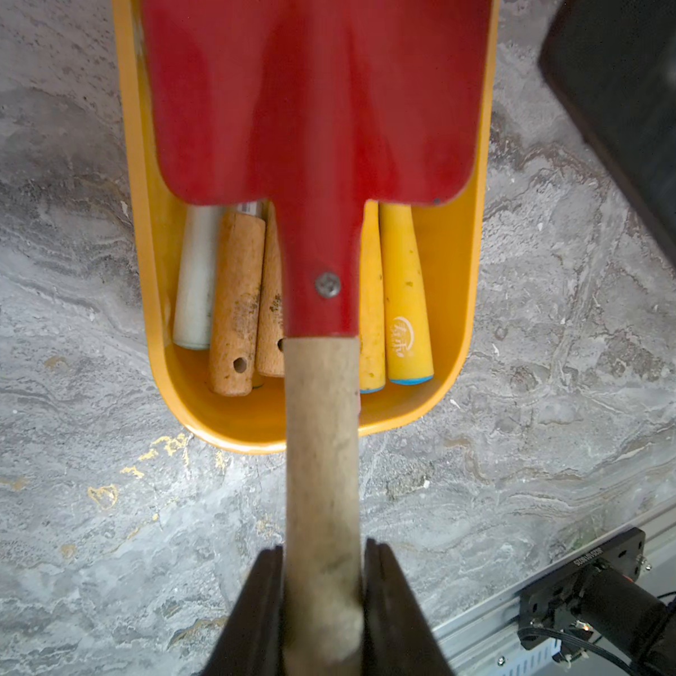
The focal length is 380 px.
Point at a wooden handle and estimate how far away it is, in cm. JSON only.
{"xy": [323, 559], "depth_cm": 7.4}
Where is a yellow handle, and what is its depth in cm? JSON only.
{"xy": [409, 355], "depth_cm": 20.3}
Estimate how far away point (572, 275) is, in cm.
33.1
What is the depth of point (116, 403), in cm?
20.5
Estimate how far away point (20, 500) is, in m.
0.20
